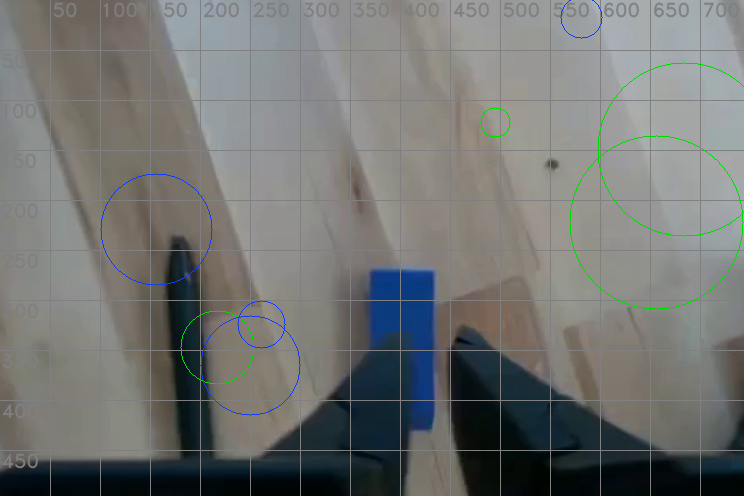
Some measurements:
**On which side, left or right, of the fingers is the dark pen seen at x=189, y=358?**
left

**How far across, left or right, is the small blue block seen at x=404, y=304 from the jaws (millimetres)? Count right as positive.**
-5

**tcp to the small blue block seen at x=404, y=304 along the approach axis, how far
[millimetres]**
39

